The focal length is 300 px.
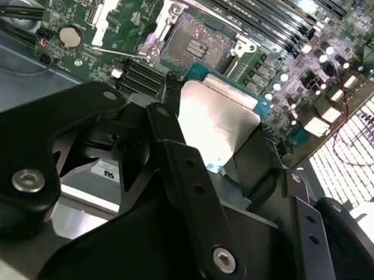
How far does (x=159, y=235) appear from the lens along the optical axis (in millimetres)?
69

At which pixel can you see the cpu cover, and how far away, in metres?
(127, 20), 0.281 metres

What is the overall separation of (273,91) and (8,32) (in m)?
0.286

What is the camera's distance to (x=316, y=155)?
31.6cm

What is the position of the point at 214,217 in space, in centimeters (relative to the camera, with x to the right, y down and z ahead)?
(0.6, 1.8, 7.0)

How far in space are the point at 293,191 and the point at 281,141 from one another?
0.259 metres

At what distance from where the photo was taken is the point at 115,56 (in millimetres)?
302

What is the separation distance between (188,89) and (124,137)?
0.150ft

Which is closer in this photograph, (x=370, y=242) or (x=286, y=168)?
(x=370, y=242)

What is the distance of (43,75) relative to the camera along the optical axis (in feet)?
0.964

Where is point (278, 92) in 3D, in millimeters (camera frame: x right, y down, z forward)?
(99, -52, 319)

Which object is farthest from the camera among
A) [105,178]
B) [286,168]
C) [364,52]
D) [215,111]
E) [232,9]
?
[364,52]

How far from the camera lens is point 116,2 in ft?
0.758

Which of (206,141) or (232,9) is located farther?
(232,9)

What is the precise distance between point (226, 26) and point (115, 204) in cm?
18.9

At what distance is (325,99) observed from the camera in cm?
31.0

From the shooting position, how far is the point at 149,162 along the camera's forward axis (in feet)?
0.305

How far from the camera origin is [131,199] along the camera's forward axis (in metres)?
0.097
